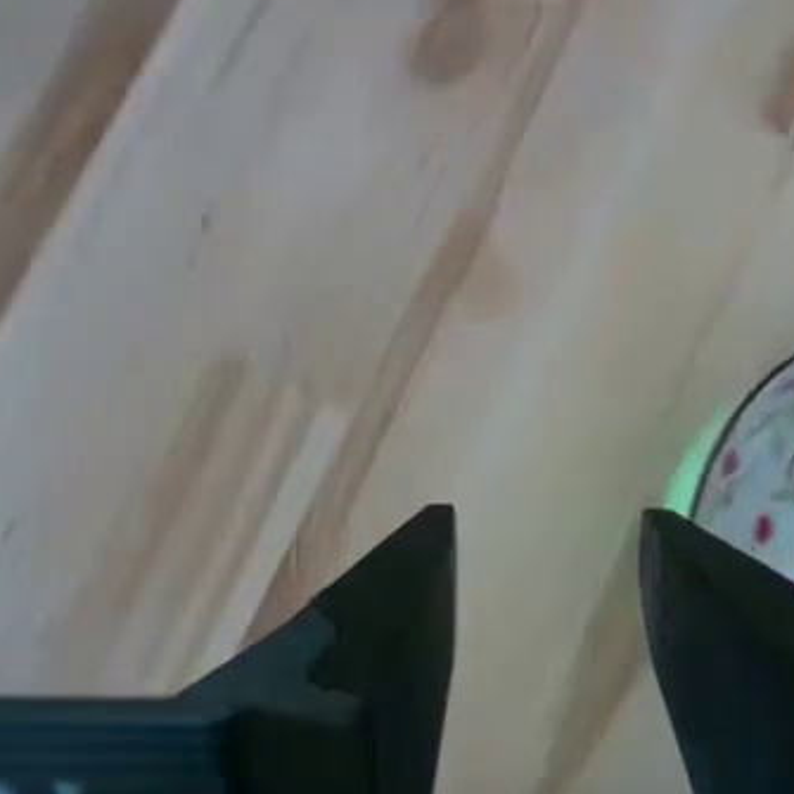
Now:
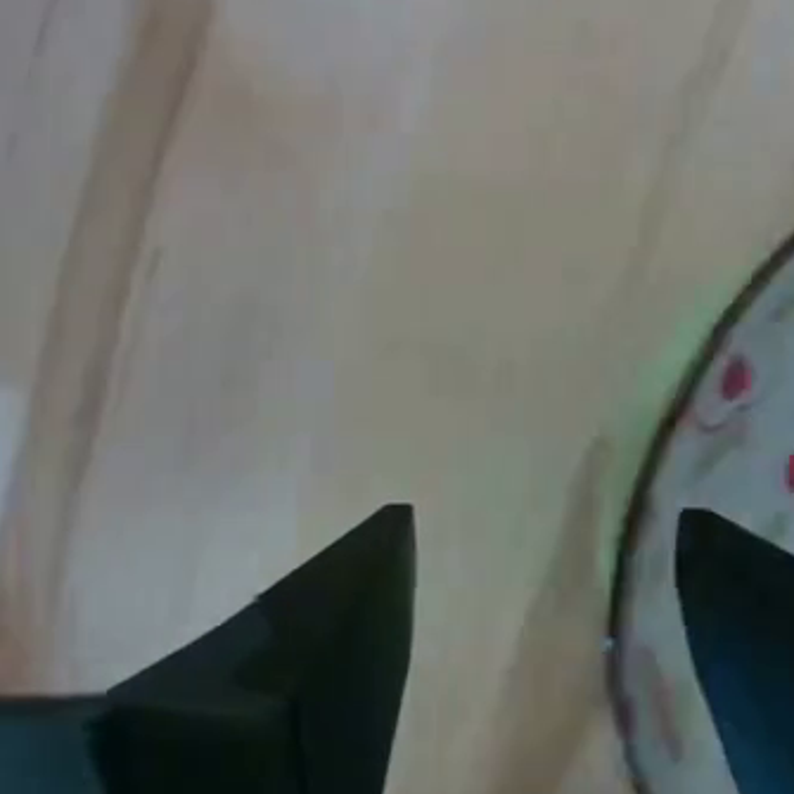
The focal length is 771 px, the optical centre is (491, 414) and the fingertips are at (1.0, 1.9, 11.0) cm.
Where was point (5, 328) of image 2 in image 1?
[351, 375]
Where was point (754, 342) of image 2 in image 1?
[740, 444]
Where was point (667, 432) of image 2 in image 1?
[700, 489]
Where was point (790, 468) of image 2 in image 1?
[758, 526]
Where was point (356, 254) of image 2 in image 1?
[538, 366]
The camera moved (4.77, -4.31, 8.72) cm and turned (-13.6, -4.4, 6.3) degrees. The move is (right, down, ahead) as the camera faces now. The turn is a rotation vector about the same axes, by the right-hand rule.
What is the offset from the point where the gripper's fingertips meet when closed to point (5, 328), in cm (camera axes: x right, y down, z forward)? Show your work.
In image 1: (351, 375)
Lens distortion: small
Without the rotation = (351, 375) rotated by (13.6, 4.4, -6.3) degrees = (394, 201)
Disparity in x = 394 - 5 = 389 px
Pixels from centre = 394 - 491 = -97 px
Depth = (focal length · move right - pixels from centre · move ahead) / disparity = (771 · 4.77 - (-97) · 8.72) / 389 = (3677.67 - (-845.84)) / 389 = 4523.51 / 389 = 11.6 cm
Right of the camera = (x - centre x) · depth / focal length = (5 - 491) · 11.6 / 771 = -7.3 cm
Down from the camera = (y - centre y) · depth / focal length = (328 - 414) · 11.6 / 771 = -1.3 cm
Offset = (right, down, depth) - fingertips = (-7.3, -1.3, 11.6) - (1.0, 1.9, 11.0) = (-8.3, -3.2, 0.6) cm
Would the fingertips close on that exact spot? no
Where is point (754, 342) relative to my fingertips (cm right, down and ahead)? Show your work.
In image 1: (740, 444)
Lens distortion: small
Without the rotation = (740, 444) rotated by (13.6, 4.4, -6.3) degrees = (806, 225)
Disparity in y = 225 - 342 = -117 px
Pixels from centre = 225 - 414 = -189 px
Depth = (focal length · move down - pixels from centre · move ahead) / disparity = (771 · (-4.31) - (-189) · 8.72) / (-117) = (-3323.01 - (-1648.08)) / (-117) = -1674.93 / (-117) = 14.3 cm
Right of the camera = (x - centre x) · depth / focal length = (754 - 491) · 14.3 / 771 = 4.9 cm
Down from the camera = (y - centre y) · depth / focal length = (342 - 414) · 14.3 / 771 = -1.3 cm
Offset = (right, down, depth) - fingertips = (4.9, -1.3, 14.3) - (1.0, 1.9, 11.0) = (3.9, -3.2, 3.3) cm
Would the fingertips close on that exact spot? no
